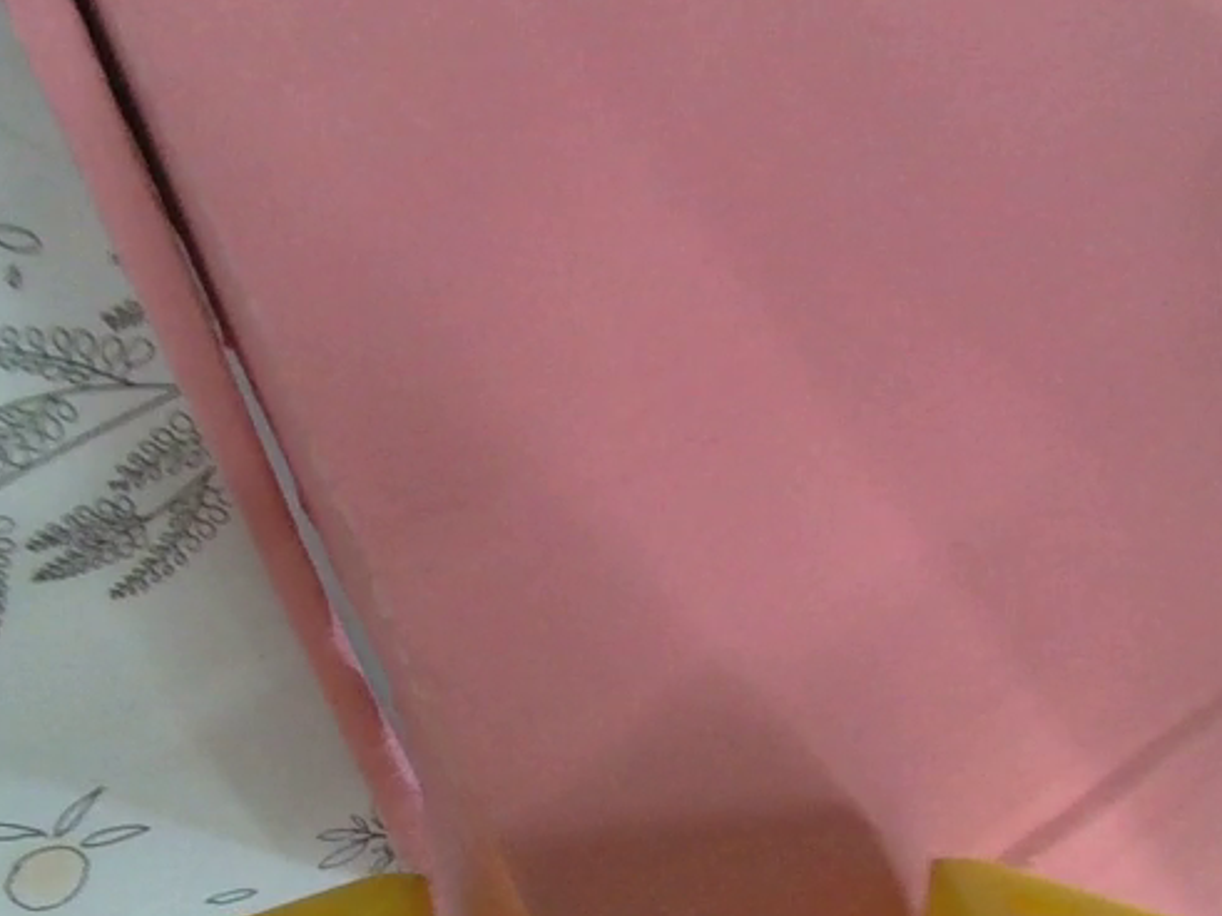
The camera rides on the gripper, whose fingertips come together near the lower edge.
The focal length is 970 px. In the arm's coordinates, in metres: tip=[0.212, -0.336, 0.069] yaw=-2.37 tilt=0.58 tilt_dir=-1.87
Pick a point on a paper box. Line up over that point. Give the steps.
Paper box: at (847, 456)
Going straight down, the gripper lands at: (674, 911)
Offset right in the image ≈ 0.026 m
Offset up in the image ≈ 0.042 m
Image right, in the arm's axes = (cos(yaw), sin(yaw)) = (cos(-2.37), sin(-2.37)) = (-0.717, -0.697)
Image up, in the arm's axes = (-sin(yaw), cos(yaw)) = (0.697, -0.717)
Move = offset right × image right + offset up × image up = 0.026 × (-0.717, -0.697) + 0.042 × (0.697, -0.717) = (0.011, -0.048) m
Target = tip + move = (0.212, -0.336) + (0.011, -0.048) = (0.223, -0.384) m
Length of the move = √(0.011² + (-0.048)²) = 0.049 m
Lined up already (within 0.02 m)? 0.049 ≥ 0.02, so no
